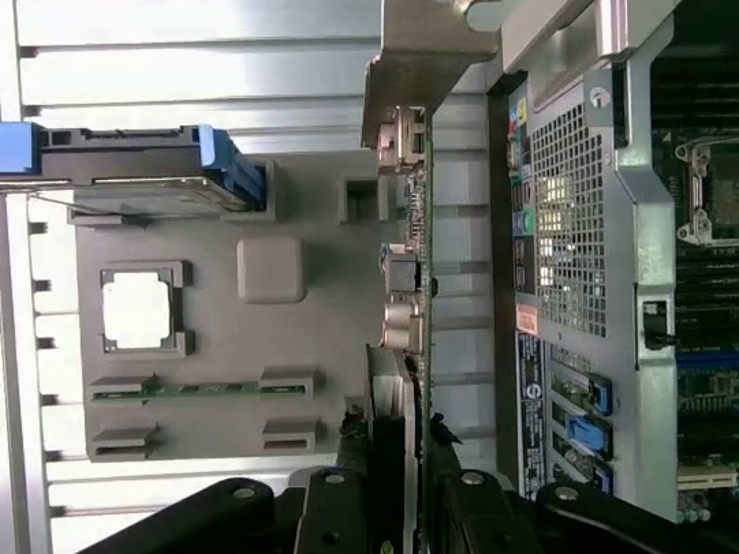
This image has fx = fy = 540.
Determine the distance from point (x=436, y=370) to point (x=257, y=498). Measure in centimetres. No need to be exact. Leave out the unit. 30
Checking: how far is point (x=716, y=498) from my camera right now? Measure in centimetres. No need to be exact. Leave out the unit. 38
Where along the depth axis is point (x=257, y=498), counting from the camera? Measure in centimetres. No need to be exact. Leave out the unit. 10
